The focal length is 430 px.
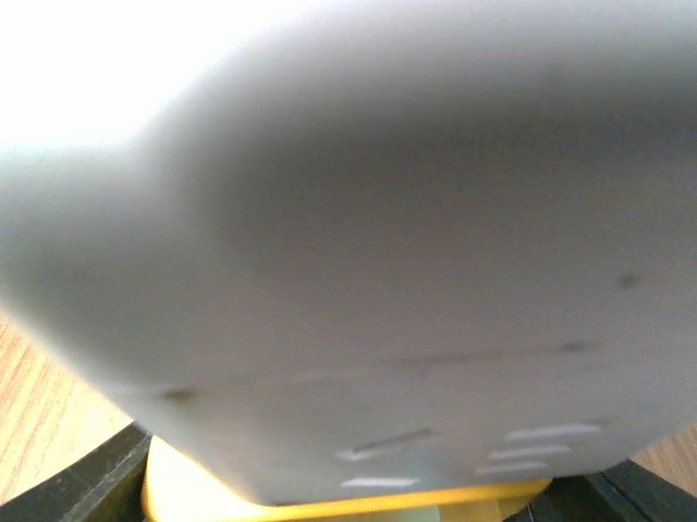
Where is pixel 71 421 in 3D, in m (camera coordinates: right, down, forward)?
(-0.100, 0.057, 0.151)

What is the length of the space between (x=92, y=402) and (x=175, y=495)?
0.422 feet

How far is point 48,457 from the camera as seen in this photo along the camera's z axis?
0.143m

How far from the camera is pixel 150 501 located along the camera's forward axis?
0.052 m

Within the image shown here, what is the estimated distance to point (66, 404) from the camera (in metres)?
0.155

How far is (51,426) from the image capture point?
150 millimetres

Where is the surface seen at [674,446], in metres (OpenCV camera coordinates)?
(0.115, 0.065, 0.150)

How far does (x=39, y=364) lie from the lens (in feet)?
0.541

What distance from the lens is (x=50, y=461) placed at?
0.467 feet

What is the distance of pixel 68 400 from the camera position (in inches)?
6.14

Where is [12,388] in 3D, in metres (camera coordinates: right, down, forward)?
(-0.127, 0.047, 0.158)

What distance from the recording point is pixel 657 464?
0.479ft

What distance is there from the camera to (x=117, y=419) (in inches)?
5.99
